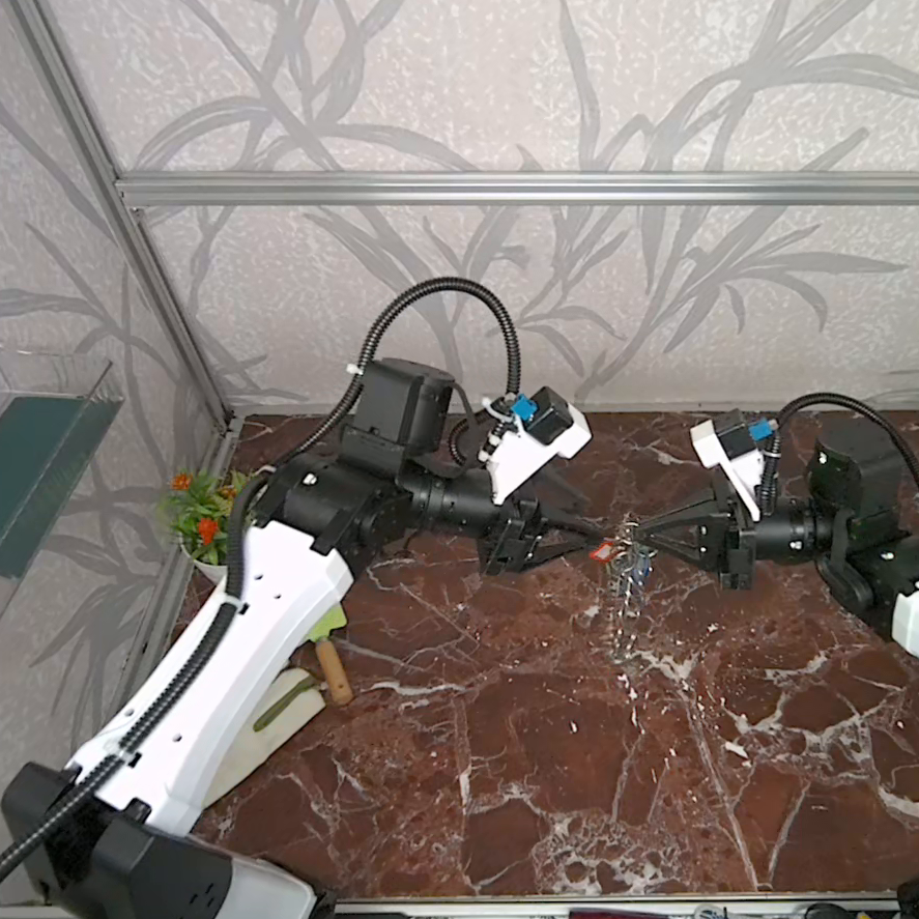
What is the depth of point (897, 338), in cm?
119.8
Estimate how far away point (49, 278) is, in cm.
87.7
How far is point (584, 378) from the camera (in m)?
1.243
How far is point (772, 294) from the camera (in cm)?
112.8
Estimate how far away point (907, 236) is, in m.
1.059
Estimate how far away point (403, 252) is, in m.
1.060
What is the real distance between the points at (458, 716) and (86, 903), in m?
0.502
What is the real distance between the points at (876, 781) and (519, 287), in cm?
79.1
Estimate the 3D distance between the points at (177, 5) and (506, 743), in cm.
89.7
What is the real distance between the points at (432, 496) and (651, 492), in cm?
60.7
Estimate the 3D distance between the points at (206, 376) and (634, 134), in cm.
73.8
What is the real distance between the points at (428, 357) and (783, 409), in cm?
68.9
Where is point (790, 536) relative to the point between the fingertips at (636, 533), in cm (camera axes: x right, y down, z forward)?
13.0, 0.0, -4.0
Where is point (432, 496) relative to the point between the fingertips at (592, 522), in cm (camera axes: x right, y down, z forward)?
-12.7, -2.5, -7.9
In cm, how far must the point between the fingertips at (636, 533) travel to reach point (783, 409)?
17.1
